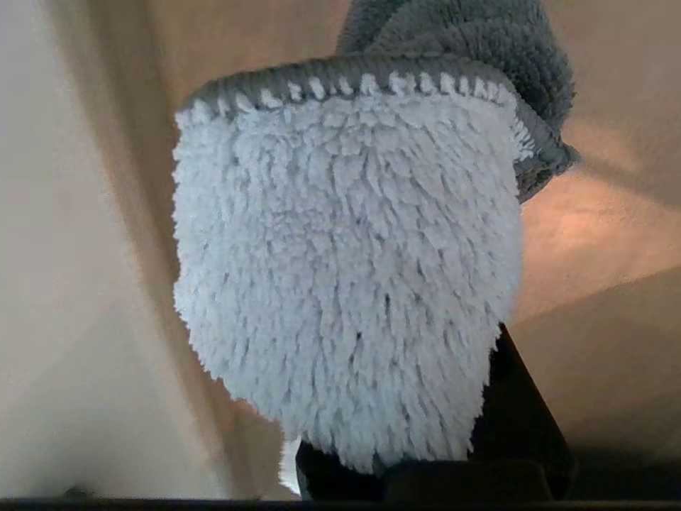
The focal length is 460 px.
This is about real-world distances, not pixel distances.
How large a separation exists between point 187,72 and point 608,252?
32.8cm

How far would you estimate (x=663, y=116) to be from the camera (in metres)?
0.25

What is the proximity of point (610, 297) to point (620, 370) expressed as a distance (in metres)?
0.09

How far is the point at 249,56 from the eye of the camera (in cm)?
31.2

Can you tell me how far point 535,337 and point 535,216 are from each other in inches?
4.97

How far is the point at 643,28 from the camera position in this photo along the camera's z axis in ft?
0.76

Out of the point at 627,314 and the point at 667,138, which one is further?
the point at 627,314

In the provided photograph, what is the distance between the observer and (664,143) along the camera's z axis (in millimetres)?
262

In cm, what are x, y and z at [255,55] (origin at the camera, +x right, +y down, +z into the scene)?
(-5.6, -13.2, 31.0)

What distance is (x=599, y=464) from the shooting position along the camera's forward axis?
460 millimetres

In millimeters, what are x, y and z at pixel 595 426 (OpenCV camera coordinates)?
(252, 169, 436)

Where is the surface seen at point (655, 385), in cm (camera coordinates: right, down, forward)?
(27.6, 11.4, 38.3)

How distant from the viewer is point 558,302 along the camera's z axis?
0.36m

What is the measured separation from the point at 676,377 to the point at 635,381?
0.102ft

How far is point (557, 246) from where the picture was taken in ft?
1.09

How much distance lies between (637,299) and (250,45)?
0.33 metres

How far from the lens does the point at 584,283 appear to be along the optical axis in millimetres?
344

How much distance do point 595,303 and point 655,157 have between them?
129mm

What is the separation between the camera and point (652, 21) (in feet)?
0.75
